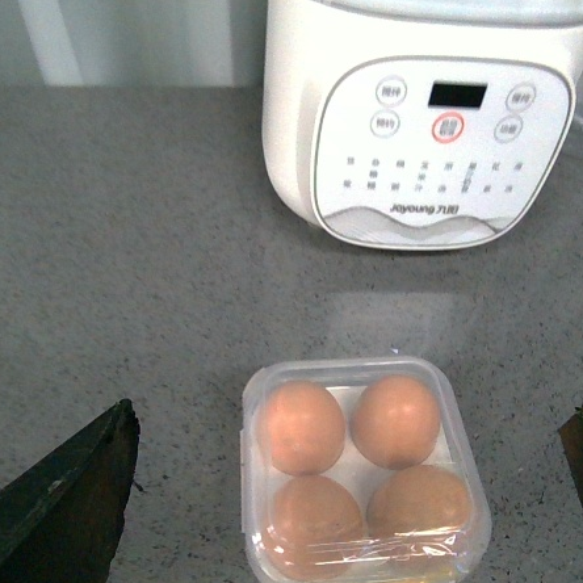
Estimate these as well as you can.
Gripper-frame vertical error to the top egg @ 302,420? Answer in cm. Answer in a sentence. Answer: The gripper's vertical error to the top egg @ 302,420, expressed in its own frame, is 8.9 centimetres down.
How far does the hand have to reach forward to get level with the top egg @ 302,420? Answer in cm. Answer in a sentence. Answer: The forward distance from the fingertips along the gripper's pointing direction to the top egg @ 302,420 is 9.9 centimetres.
